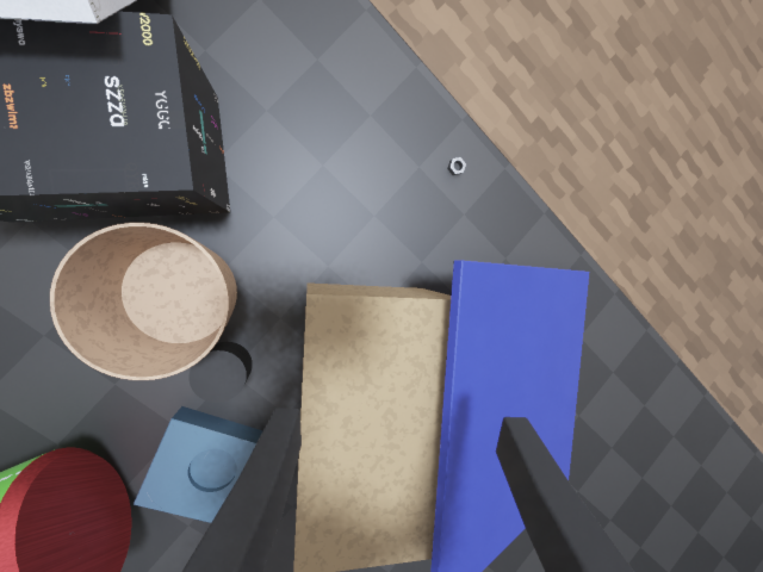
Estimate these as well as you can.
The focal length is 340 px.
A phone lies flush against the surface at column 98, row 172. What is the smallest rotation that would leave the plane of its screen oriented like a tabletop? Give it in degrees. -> 0
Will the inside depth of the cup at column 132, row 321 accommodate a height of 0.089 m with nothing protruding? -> No
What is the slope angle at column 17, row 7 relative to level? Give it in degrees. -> 42
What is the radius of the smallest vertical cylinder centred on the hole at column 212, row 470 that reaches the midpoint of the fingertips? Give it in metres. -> 0.103
